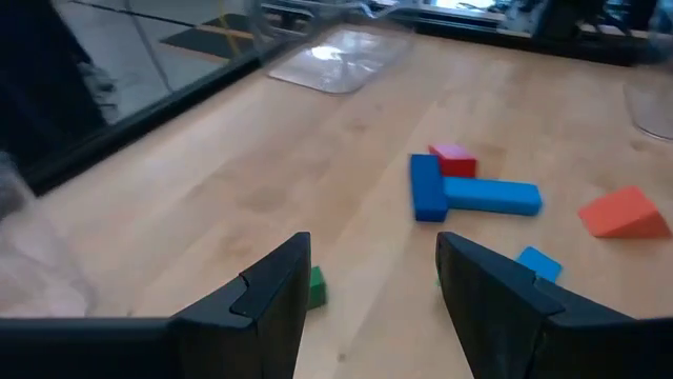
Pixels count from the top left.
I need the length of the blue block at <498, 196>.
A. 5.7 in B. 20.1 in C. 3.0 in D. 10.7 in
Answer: C.
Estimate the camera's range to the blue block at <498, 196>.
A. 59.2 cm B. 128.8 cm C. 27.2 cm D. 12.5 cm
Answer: C.
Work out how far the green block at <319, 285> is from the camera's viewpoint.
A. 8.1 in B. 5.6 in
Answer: A.
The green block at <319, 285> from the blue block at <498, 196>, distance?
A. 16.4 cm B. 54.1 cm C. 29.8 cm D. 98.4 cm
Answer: A.
